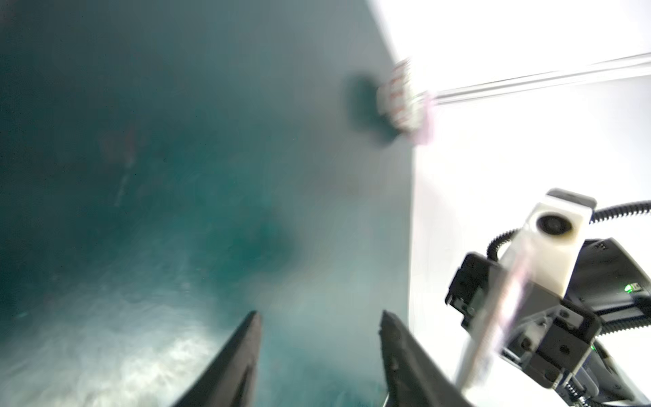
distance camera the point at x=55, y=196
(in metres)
0.083 metres
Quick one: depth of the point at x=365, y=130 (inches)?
13.1 inches
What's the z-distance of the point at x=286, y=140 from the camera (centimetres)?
18.8 centimetres
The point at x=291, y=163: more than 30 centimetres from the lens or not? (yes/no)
no
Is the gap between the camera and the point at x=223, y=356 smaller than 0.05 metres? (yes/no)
no
